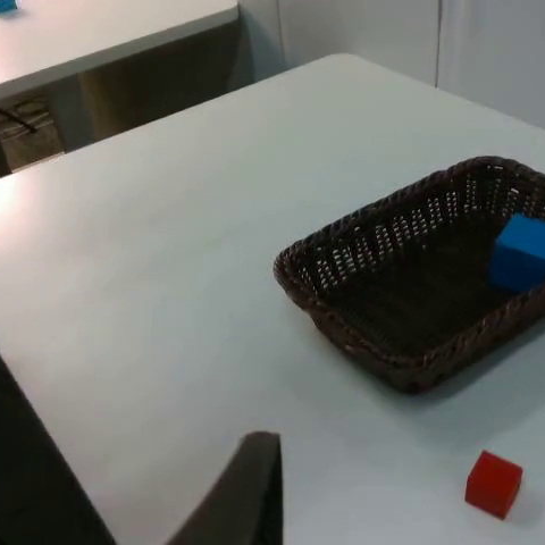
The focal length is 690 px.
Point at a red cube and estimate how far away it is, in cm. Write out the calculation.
Position in the image: (493, 485)
Edges: (481, 508), (506, 459)
Apparent span = √((506 - 481)² + (508 - 459)²) = 55 px
True span ≈ 3.9 cm
Distance = focal length × true span / apparent span = 690 × 3.9 / 55 = 48.9 cm
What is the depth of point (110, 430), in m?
0.56
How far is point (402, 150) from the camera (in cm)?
88.0
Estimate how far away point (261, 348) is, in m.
0.62
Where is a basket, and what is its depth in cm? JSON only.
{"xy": [288, 266], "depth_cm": 60.9}
